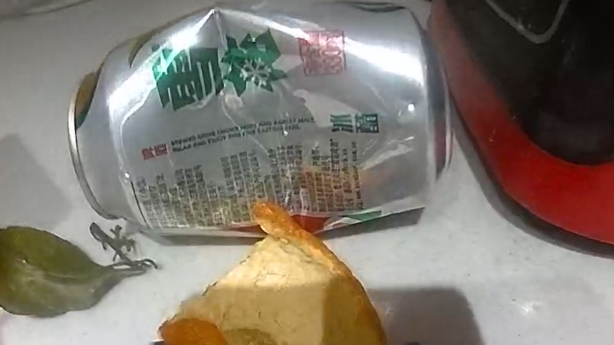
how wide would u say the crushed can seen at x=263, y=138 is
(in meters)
I'd say 0.057 meters.
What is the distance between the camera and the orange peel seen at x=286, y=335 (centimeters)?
Maybe 11.2 centimeters.
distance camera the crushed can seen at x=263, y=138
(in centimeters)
I'd estimate 12.4 centimeters.
